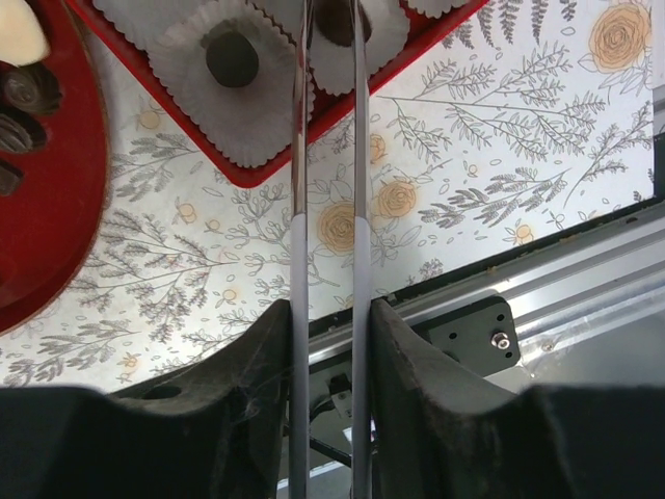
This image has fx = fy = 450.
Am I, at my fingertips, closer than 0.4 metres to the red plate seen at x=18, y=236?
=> yes
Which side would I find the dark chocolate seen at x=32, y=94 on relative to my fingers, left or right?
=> Left, as far as I can tell.
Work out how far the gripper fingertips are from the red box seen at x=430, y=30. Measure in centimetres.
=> 18.6 centimetres away.
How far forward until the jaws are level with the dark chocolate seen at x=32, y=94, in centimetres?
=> 13.9 centimetres more.
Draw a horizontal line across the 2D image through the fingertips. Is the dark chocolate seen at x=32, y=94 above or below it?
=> In the 2D image, the dark chocolate seen at x=32, y=94 is above the fingertips.
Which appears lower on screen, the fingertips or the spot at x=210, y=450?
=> The spot at x=210, y=450 is lower in the picture.
